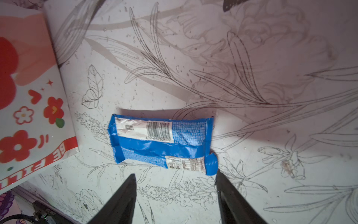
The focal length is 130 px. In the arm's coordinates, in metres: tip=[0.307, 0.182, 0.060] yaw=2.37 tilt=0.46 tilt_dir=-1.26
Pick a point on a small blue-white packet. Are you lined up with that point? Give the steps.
Small blue-white packet: at (162, 141)
Spot straight below the gripper: (188, 154)
Offset right in the picture ≈ -0.028 m
Offset up in the picture ≈ 0.007 m
Picture right, in the arm's axes = (cos(yaw), sin(yaw)) = (cos(2.37), sin(2.37)) = (-0.717, 0.697)
Picture up, in the arm's axes = (-sin(yaw), cos(yaw)) = (-0.697, -0.717)
Move = offset right * picture right + offset up * picture up = -0.028 * (-0.717, 0.697) + 0.007 * (-0.697, -0.717) = (0.015, -0.025) m
Goal = tip + move = (0.307, 0.182) + (0.015, -0.025) = (0.322, 0.157) m
Distance to move = sqrt(0.015^2 + (-0.025)^2) = 0.029 m
Lined up (within 0.02 m)? 0.029 >= 0.02, so no
